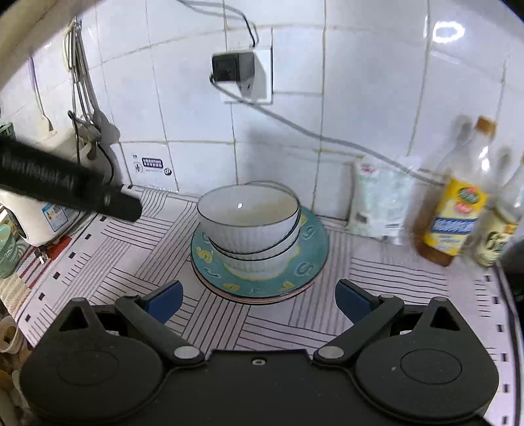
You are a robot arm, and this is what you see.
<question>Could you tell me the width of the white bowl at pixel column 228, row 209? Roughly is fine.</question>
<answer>approximately 107 mm</answer>
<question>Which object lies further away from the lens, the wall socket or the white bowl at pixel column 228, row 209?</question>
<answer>the wall socket</answer>
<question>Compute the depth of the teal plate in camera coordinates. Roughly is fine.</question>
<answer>approximately 336 mm</answer>
